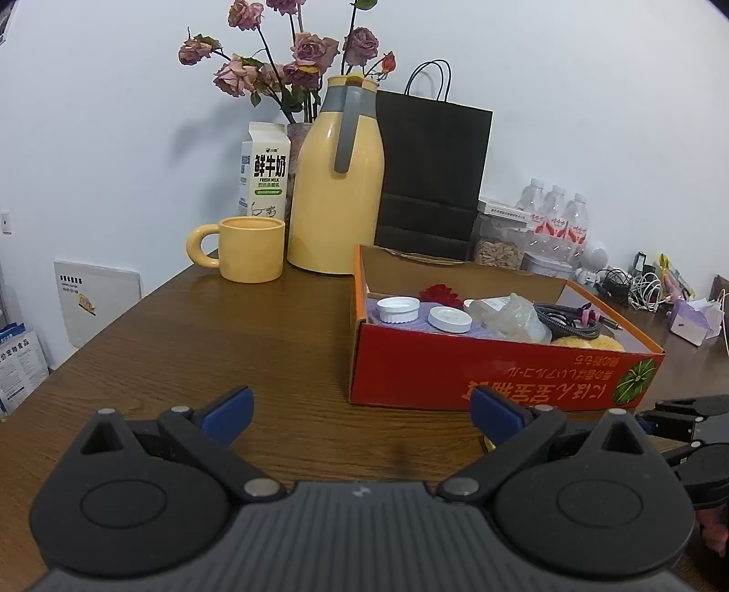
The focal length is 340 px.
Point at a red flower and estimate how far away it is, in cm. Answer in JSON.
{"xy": [438, 293], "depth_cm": 41.4}
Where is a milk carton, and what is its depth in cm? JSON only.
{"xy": [264, 155], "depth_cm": 52.8}
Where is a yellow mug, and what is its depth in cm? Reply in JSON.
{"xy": [249, 243], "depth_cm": 42.5}
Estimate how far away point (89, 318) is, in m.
0.859
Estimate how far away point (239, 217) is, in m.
0.480
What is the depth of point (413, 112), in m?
0.557
